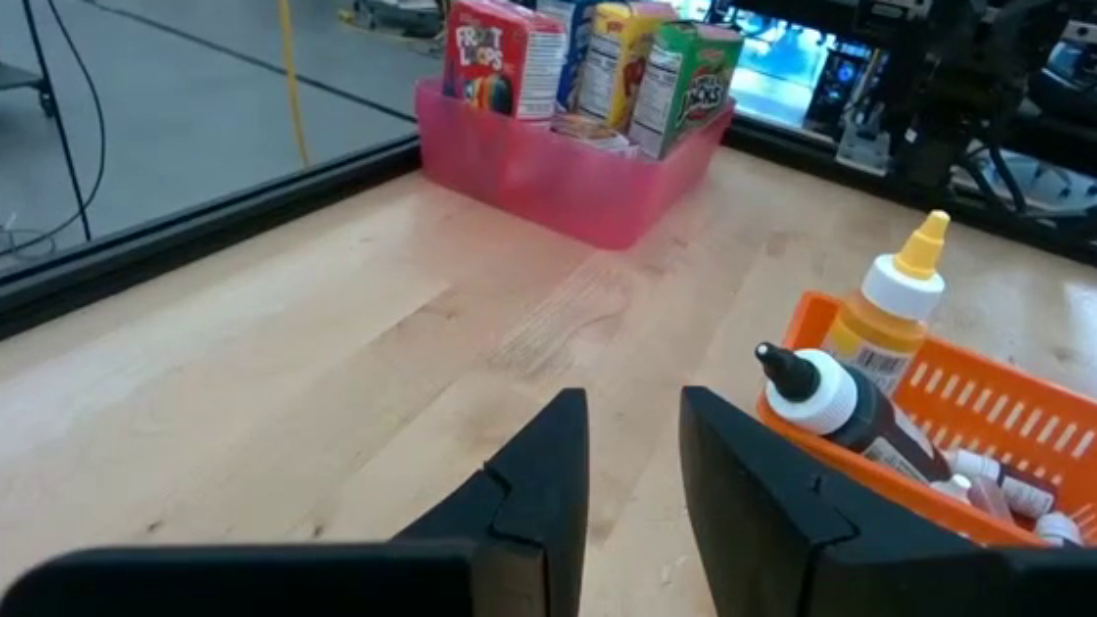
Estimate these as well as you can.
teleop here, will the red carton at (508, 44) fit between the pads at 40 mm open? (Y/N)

N

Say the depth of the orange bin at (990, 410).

286 mm

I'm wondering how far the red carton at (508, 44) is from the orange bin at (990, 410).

337 mm

